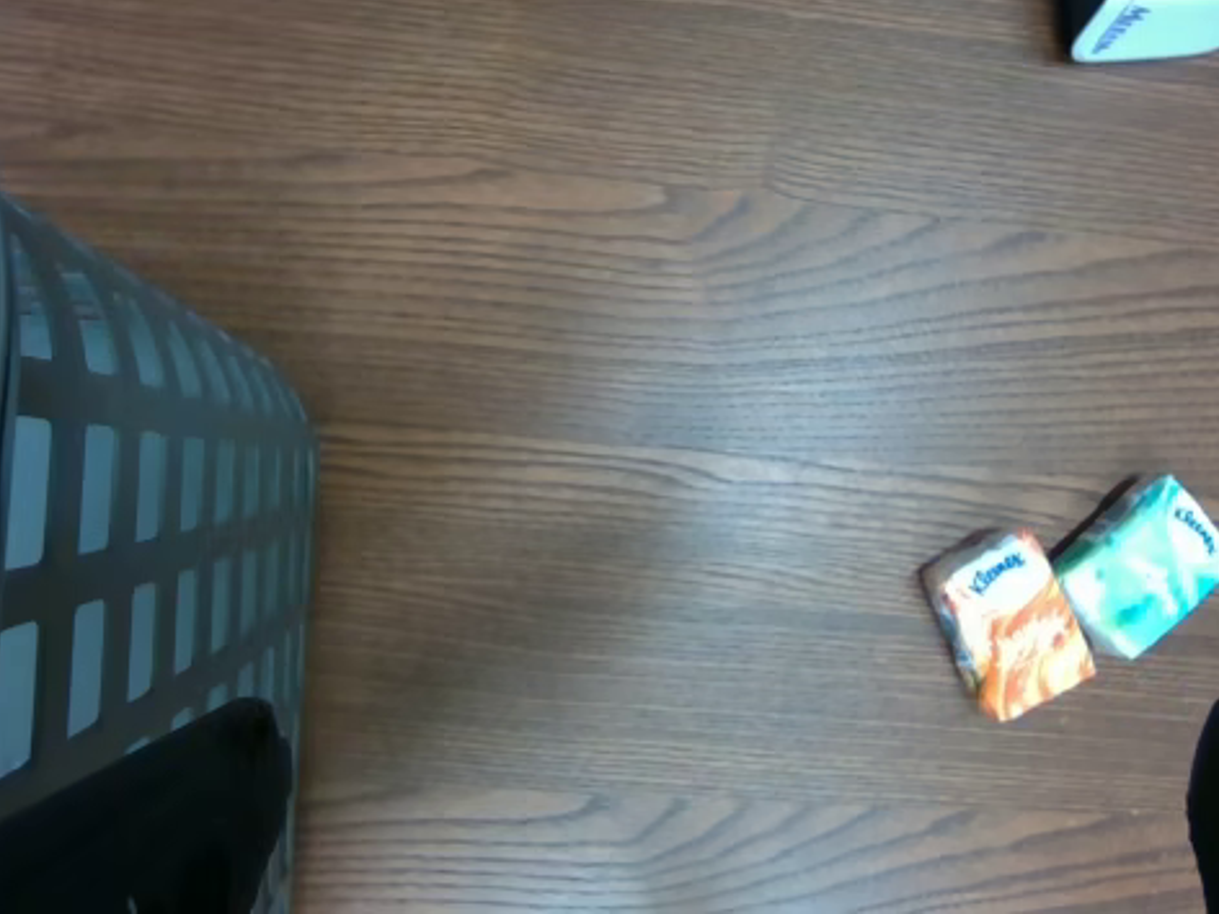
* **the orange packet near (993, 587) depth:** 37.6 centimetres
* **the orange packet near (993, 587) width estimate:** 5.5 centimetres
* **the orange packet near (993, 587) max extent:** 7.8 centimetres
